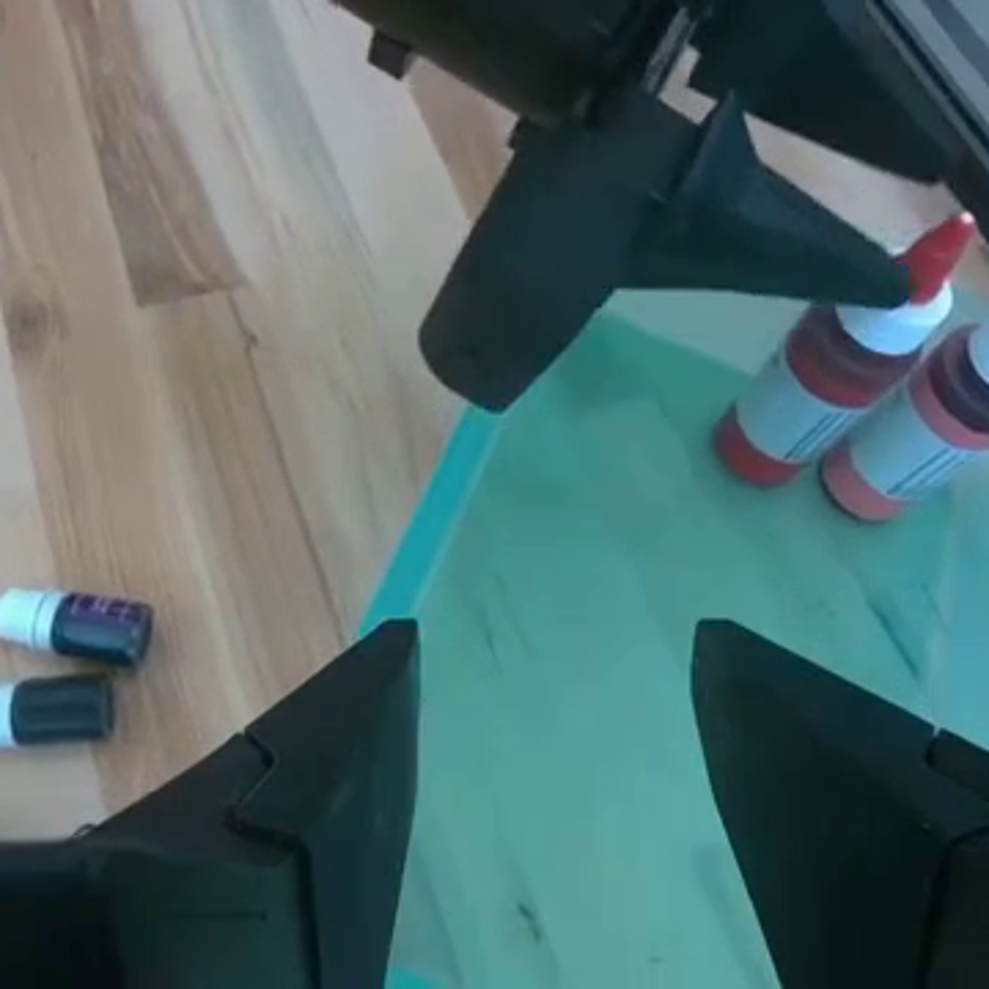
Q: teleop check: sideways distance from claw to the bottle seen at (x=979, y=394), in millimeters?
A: Around 133 millimeters to the right.
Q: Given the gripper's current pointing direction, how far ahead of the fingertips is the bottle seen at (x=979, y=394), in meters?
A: 0.150 meters in the pointing direction.
